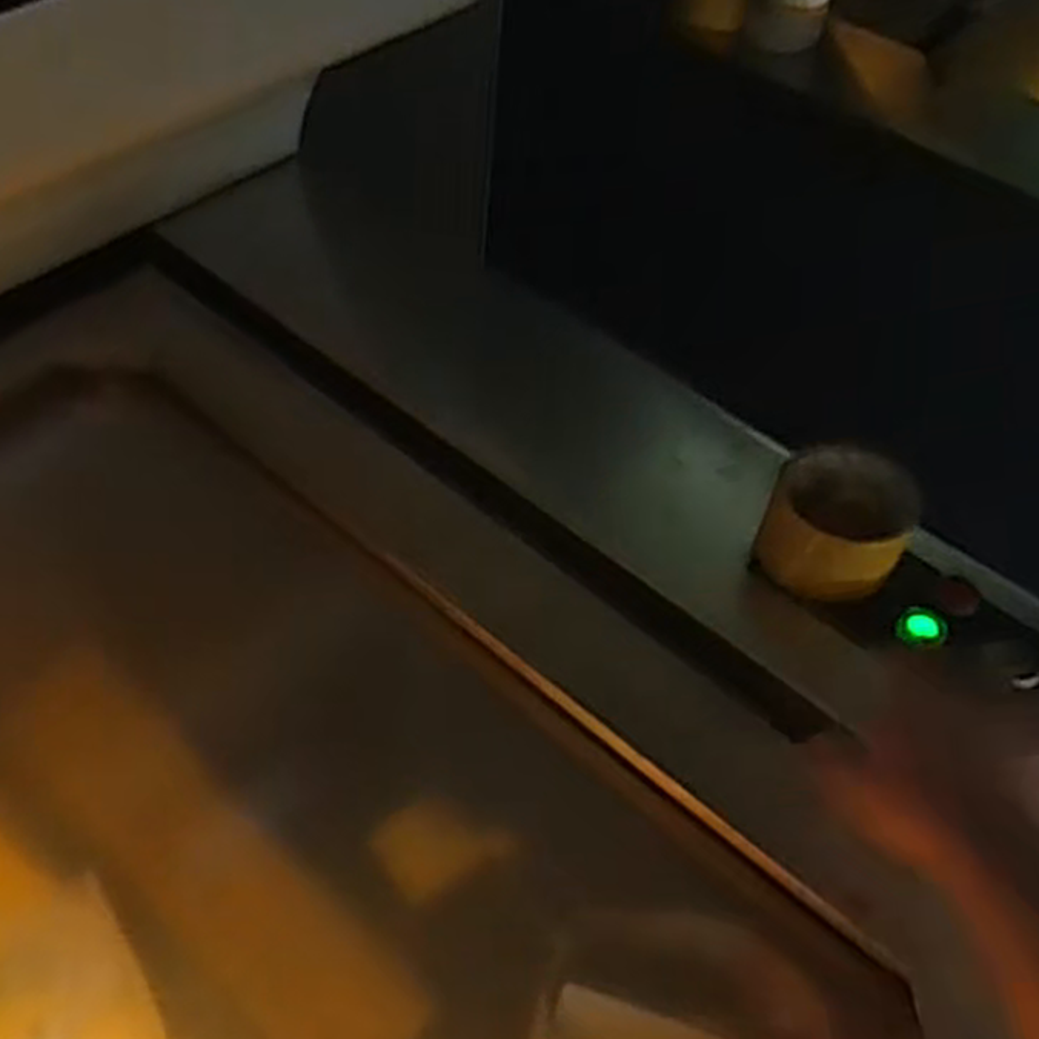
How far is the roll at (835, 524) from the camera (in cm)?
73.1
